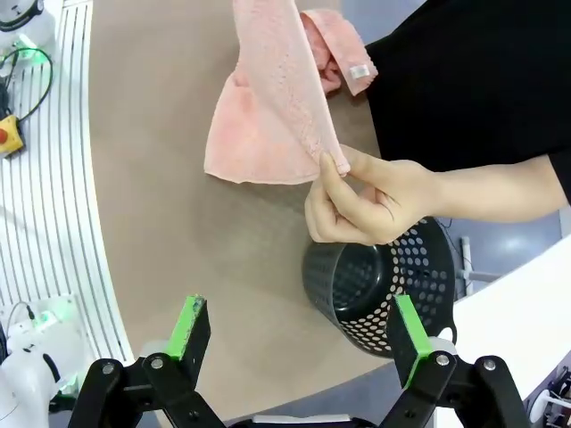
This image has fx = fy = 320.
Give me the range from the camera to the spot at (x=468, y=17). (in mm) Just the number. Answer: 392
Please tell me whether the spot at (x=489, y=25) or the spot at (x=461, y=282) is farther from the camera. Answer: spot at (x=461, y=282)
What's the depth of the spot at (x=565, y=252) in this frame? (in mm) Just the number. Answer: 1001
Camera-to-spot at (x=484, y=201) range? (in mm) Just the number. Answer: 333
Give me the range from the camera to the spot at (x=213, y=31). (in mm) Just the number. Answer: 595
